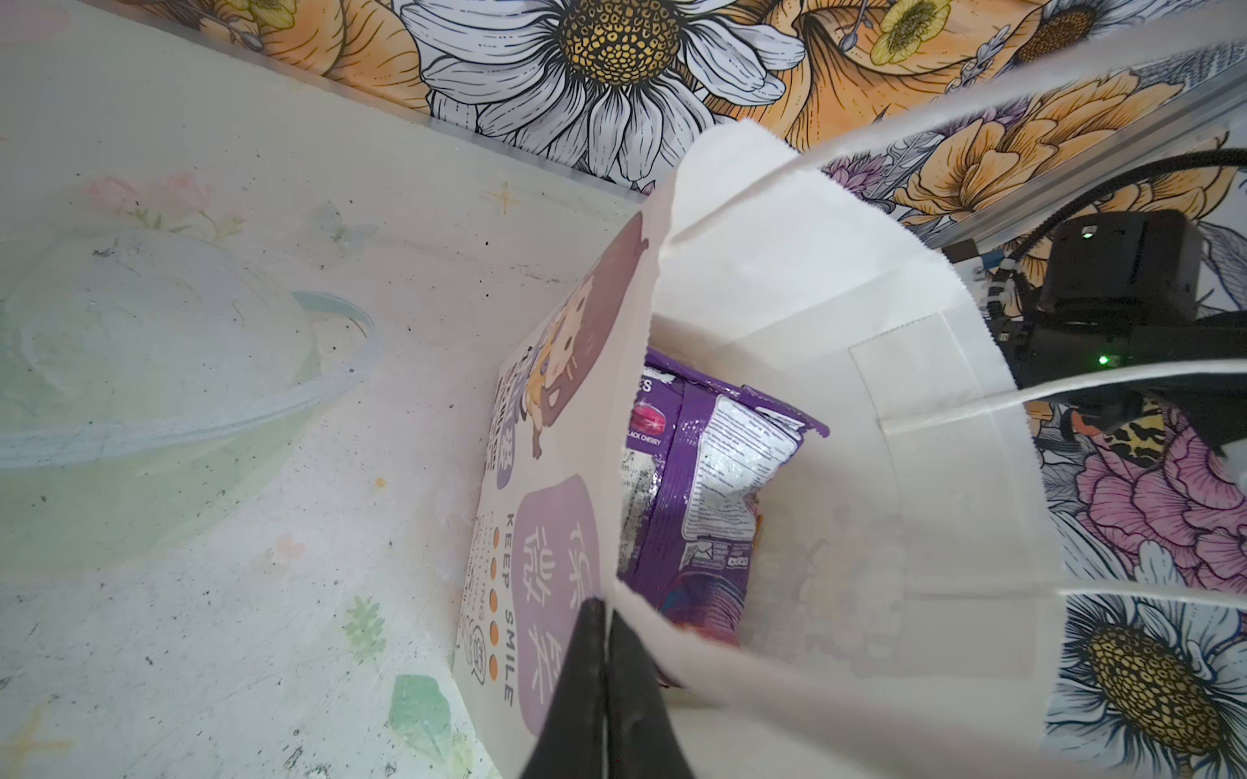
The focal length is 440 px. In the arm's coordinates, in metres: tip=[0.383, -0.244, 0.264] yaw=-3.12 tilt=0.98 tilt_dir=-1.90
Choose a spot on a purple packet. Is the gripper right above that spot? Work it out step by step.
Purple packet: pixel (702, 472)
Spot straight below the gripper: (536, 617)
Gap right in the image ≈ 0.074 m
Gap up in the image ≈ 0.049 m
Image right, in the arm's axes = (cos(yaw), sin(yaw)) = (cos(-3.12), sin(-3.12)) = (-1.000, -0.022)
Image up, in the arm's axes = (-sin(yaw), cos(yaw)) = (0.022, -1.000)
Move = gap right · image right + gap up · image up = 0.074 · (-1.000, -0.022) + 0.049 · (0.022, -1.000) = (-0.073, -0.051) m
New position = tip + move = (0.383, -0.244) + (-0.073, -0.051) = (0.310, -0.295) m
Length of the move = √((-0.073)² + (-0.051)²) = 0.089 m
Lined up (within 0.02 m)? 0.089 ≥ 0.02, so no
